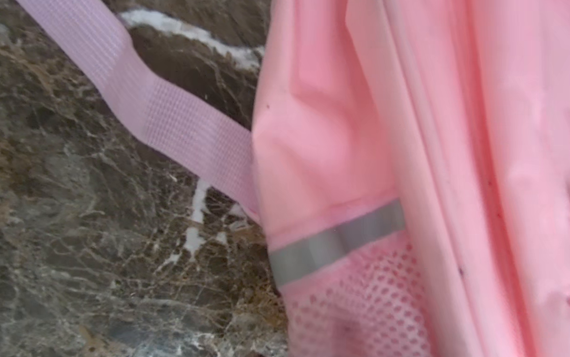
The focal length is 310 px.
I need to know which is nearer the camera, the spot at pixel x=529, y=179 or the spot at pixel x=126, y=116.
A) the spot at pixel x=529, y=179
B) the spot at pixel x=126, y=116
A
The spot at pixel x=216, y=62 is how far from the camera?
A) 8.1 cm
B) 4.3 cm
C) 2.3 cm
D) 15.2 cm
D
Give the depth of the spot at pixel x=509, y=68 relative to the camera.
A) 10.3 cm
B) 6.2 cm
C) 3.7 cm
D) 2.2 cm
A
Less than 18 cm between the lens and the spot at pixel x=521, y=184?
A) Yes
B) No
A
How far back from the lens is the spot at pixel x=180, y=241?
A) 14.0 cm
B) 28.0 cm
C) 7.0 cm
A
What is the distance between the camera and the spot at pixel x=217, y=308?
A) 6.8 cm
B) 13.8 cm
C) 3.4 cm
B
